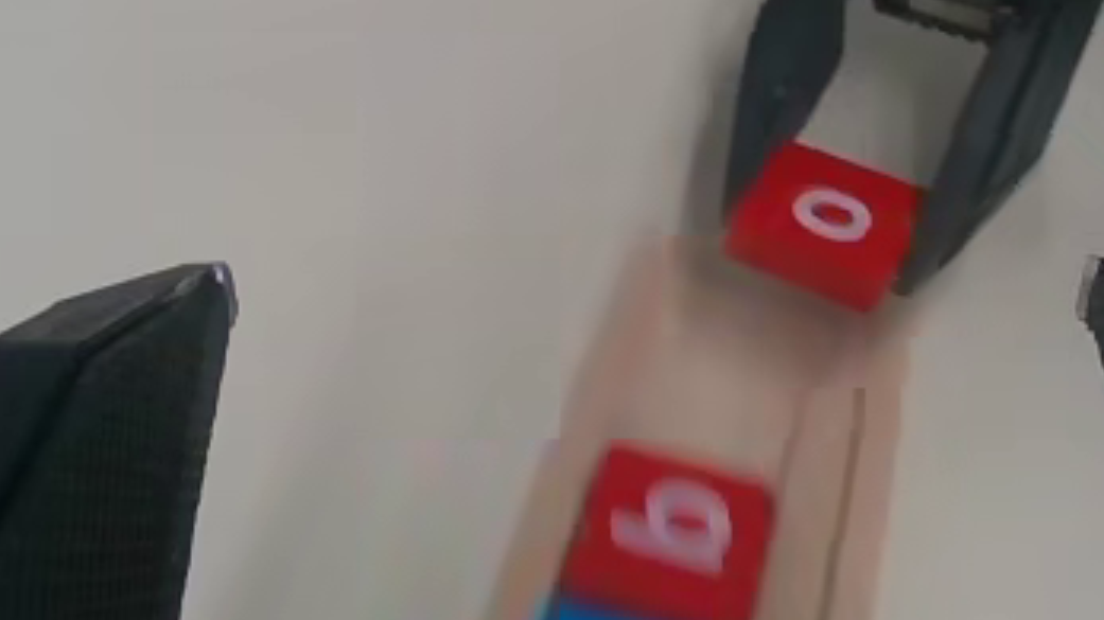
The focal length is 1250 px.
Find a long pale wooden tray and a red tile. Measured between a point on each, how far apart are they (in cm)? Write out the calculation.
Long pale wooden tray: at (720, 367), depth ≈ 25.3 cm
Red tile: at (676, 532), depth ≈ 22.0 cm
Offset across the image ≈ 2.8 cm
Depth offset = 25.3 - 22.0 = 3.3 cm
Distance = √(offset across the image² + depth offset²) = √(2.8² + 3.3²) = 4.3 cm
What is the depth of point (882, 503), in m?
0.234
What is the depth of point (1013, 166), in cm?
24.6
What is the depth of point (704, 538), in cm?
22.0
